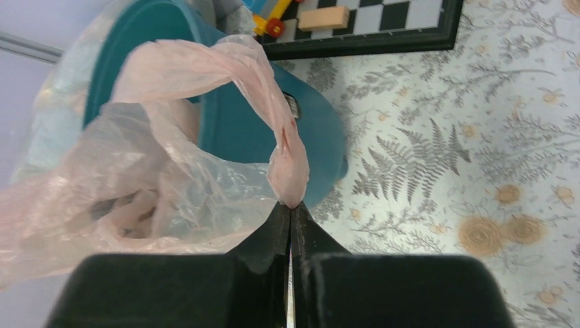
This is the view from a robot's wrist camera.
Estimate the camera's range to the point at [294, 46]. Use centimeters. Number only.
46.7

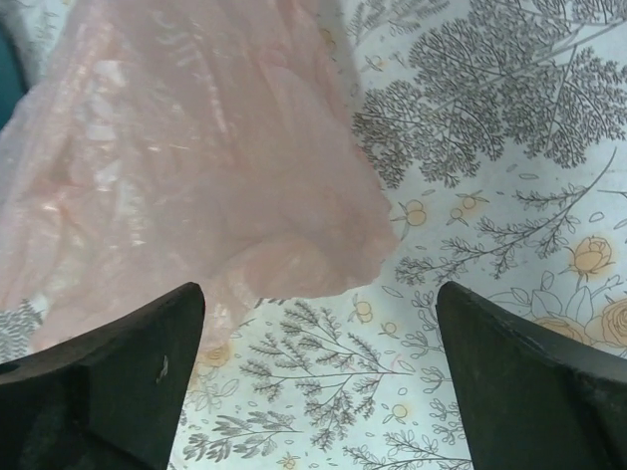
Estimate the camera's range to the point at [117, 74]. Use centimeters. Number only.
23.3

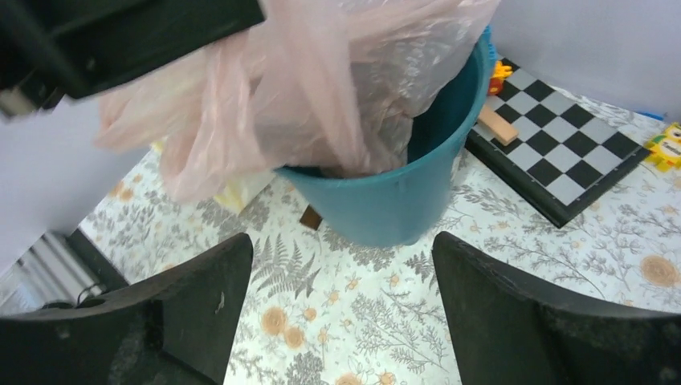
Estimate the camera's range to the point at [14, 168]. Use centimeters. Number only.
60.6

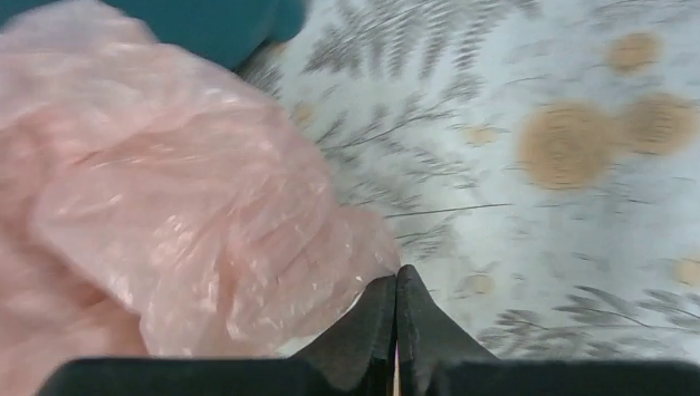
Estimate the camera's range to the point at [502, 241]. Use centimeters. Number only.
22.7

